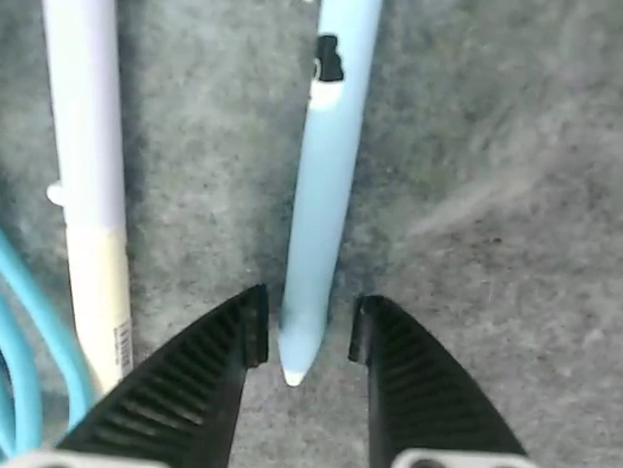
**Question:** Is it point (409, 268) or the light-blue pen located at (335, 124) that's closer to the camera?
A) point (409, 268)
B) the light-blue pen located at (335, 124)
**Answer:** B

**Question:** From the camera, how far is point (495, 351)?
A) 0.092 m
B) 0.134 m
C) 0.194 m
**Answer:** B

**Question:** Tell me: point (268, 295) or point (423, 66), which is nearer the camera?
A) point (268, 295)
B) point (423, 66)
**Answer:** B

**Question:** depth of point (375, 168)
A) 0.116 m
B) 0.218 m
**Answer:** A

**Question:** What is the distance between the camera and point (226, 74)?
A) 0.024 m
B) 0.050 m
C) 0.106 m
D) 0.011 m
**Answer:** C

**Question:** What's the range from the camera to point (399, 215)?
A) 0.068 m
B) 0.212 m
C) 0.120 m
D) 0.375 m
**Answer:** C

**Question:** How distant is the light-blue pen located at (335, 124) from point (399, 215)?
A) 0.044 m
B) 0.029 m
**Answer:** B

